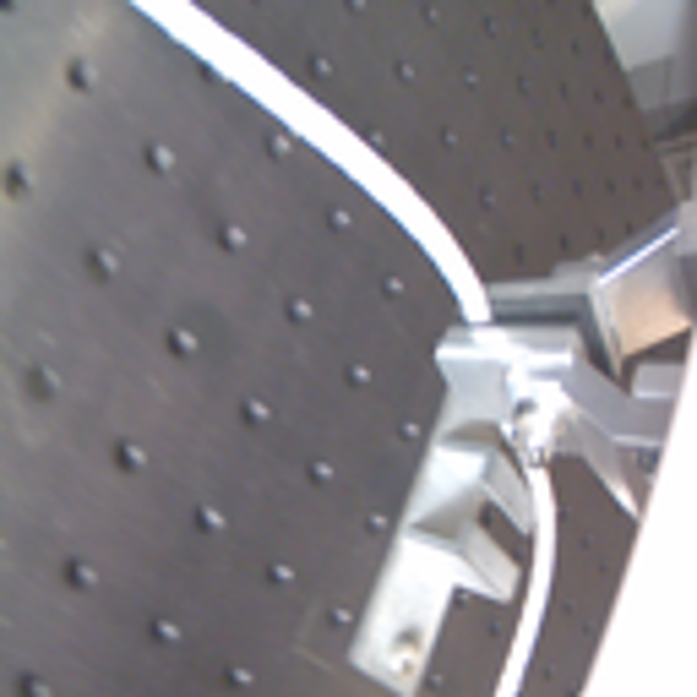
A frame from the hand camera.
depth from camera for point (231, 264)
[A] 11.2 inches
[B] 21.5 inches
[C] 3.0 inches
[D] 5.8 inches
[D] 5.8 inches
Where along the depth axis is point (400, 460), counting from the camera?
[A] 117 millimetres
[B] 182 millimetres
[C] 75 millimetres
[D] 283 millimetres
[B] 182 millimetres
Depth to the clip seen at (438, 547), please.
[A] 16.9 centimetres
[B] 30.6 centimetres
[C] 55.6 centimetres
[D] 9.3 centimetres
[A] 16.9 centimetres
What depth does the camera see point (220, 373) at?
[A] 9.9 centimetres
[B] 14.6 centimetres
[B] 14.6 centimetres
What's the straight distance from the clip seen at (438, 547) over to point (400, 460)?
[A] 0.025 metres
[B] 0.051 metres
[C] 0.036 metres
[A] 0.025 metres
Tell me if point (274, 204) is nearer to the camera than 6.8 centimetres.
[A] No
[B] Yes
[A] No
